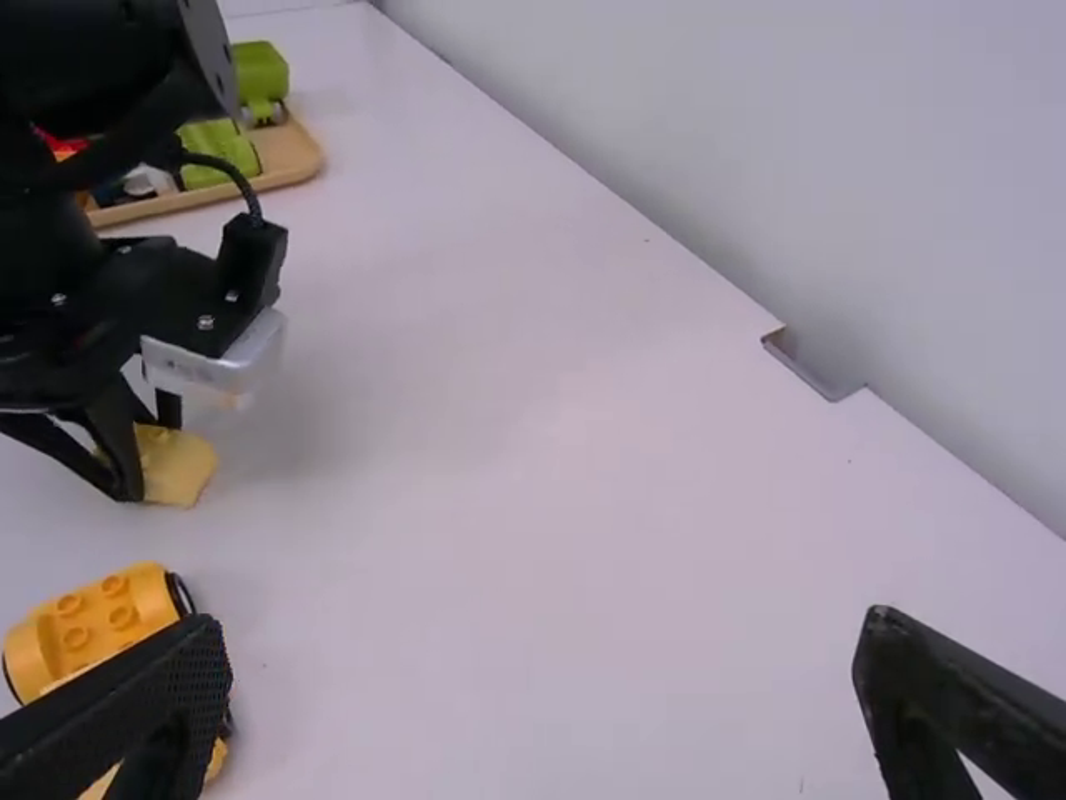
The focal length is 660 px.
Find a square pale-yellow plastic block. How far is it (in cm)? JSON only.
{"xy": [179, 462], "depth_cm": 31.3}
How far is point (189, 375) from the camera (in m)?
0.246
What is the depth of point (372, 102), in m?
0.633
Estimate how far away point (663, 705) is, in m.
0.267
